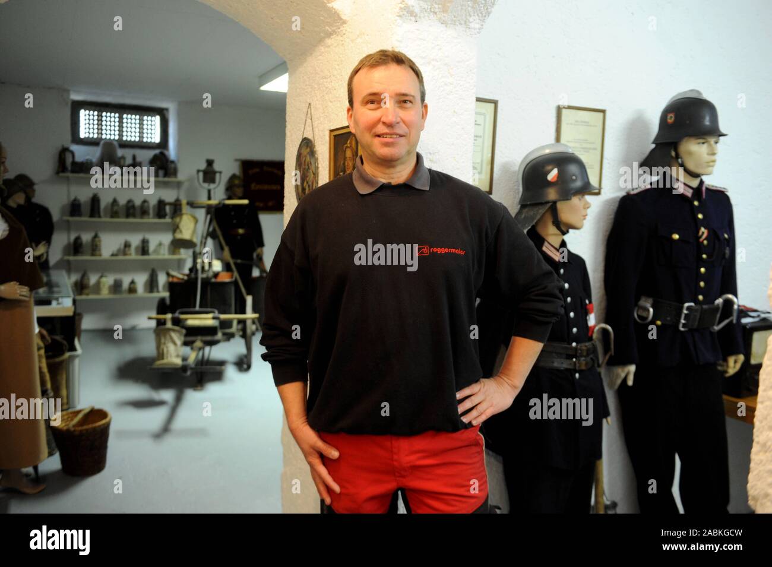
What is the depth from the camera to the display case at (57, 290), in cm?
414.1
